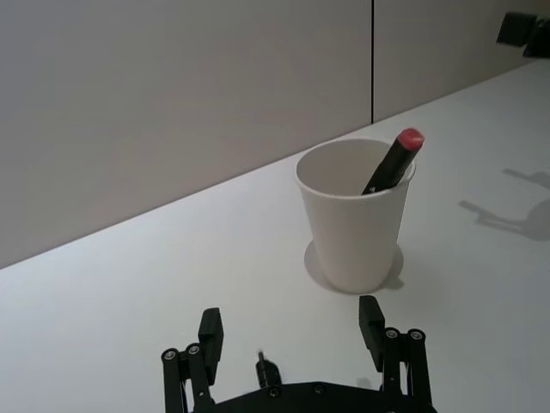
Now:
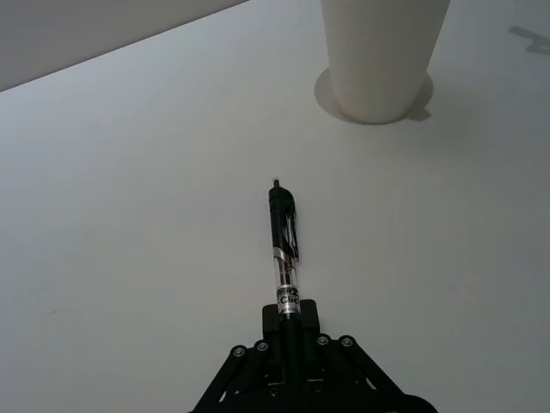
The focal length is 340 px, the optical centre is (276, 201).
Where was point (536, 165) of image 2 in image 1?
[498, 334]
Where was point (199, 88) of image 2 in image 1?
[206, 256]
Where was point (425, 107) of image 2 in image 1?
[399, 277]
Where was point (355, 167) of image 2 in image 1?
[342, 338]
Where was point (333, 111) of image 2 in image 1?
[321, 281]
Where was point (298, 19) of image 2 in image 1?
[289, 191]
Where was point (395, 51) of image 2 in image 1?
[366, 246]
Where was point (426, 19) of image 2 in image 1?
[386, 225]
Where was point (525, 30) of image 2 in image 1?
[472, 204]
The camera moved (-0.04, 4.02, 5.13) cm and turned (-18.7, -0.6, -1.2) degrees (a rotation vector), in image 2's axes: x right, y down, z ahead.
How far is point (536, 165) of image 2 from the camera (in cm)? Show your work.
Match in image 1: (498, 334)
Lens distortion: small
Corrected for the turn = (498, 334) rotated by (18.7, 0.6, 1.2) degrees = (486, 222)
Shift in y = 222 - 165 = 57 px
Pixels from centre = 222 - 201 = 21 px
Depth = (focal length * move down - pixels from centre * move ahead) / shift = (340 * 4.02 - 21 * 5.13) / 57 = (1366.8 - 107.73) / 57 = 1259.07 / 57 = 22.1 cm
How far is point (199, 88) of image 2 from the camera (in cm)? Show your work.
Match in image 1: (206, 256)
Lens distortion: small
Corrected for the turn = (206, 256) rotated by (18.7, 0.6, 1.2) degrees = (210, 143)
Shift in y = 143 - 88 = 55 px
Pixels from centre = 143 - 201 = -58 px
Depth = (focal length * move down - pixels from centre * move ahead) / shift = (340 * 4.02 - (-58) * 5.13) / 55 = (1366.8 - (-297.54)) / 55 = 1664.34 / 55 = 30.3 cm
